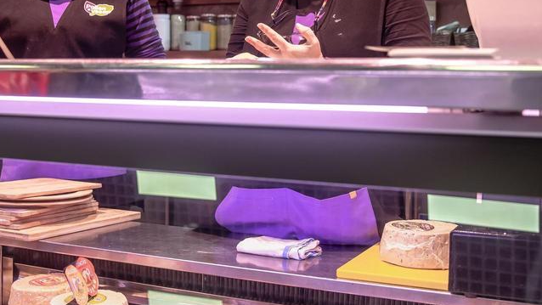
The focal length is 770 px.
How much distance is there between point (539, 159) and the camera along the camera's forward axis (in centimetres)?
79

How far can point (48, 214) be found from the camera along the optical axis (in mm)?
1566

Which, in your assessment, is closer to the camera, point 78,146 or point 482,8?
point 78,146

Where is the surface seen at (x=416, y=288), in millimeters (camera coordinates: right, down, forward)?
(233, 217, 1269)

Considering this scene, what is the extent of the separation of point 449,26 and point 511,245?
344 cm

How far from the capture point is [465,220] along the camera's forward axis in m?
1.13

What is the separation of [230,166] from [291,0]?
1641 mm

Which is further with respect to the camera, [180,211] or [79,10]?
[79,10]

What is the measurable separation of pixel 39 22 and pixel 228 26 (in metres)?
2.80

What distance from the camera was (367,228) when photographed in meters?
1.48

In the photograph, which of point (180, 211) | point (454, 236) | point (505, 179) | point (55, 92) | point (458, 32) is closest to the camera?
point (505, 179)

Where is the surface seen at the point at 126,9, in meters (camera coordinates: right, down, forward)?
(-0.50, -0.50, 2.65)

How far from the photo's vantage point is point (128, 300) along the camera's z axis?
160cm

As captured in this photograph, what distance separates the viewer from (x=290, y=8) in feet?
7.96

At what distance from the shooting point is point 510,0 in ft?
3.88

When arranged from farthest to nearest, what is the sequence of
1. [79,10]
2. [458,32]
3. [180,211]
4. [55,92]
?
[458,32] → [79,10] → [180,211] → [55,92]

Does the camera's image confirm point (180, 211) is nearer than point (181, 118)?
No

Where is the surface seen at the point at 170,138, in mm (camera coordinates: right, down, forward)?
(-122, -18, 930)

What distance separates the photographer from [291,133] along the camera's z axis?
873mm

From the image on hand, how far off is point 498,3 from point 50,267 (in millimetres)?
1100

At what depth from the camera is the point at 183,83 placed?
886 millimetres

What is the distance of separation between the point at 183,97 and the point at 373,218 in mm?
667

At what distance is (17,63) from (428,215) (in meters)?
0.69
